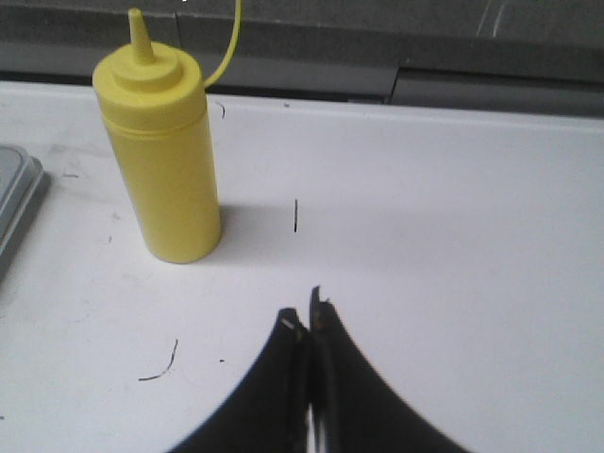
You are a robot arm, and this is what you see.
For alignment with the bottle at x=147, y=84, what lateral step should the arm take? left: 3.4 inches
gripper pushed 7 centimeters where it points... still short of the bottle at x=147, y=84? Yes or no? yes
